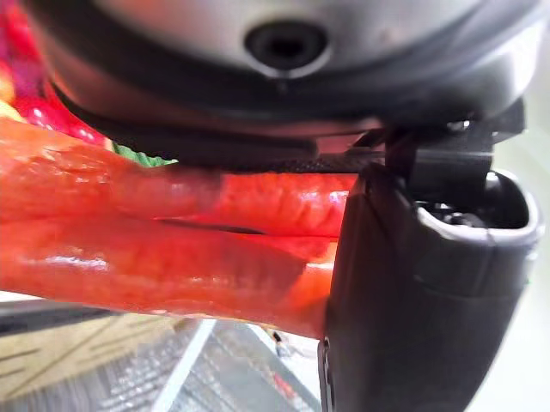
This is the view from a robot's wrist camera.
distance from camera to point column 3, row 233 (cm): 8
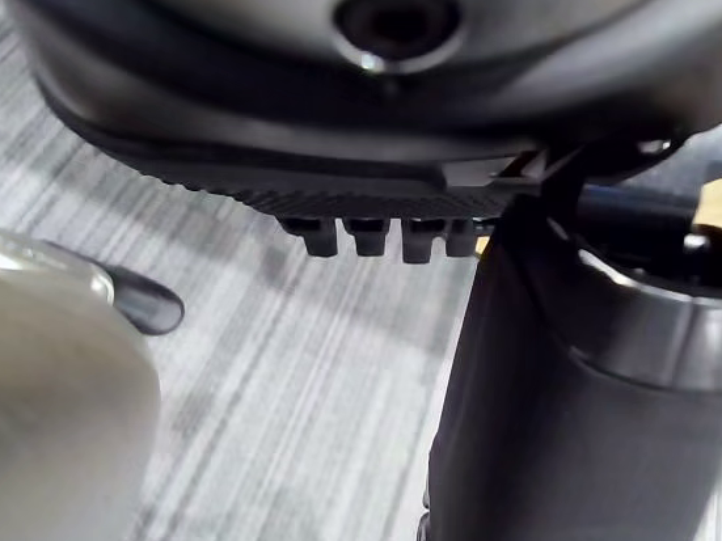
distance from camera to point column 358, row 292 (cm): 65
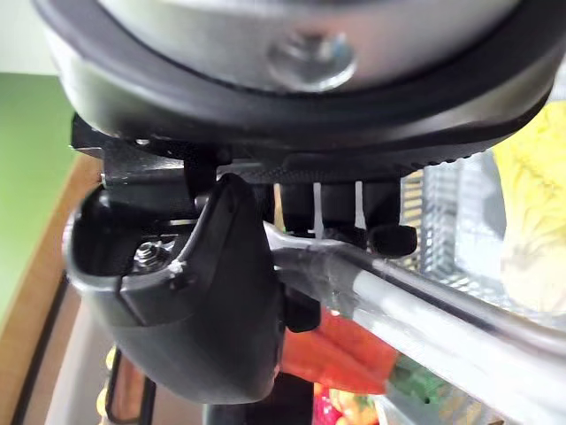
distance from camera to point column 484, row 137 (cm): 6
